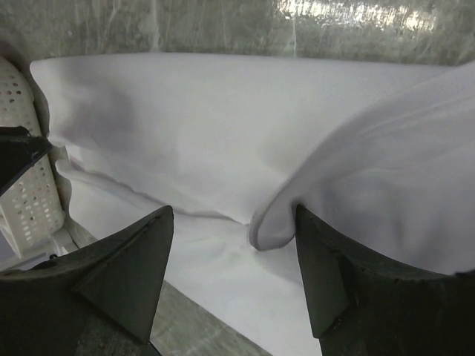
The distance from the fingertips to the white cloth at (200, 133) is 3.1 inches.
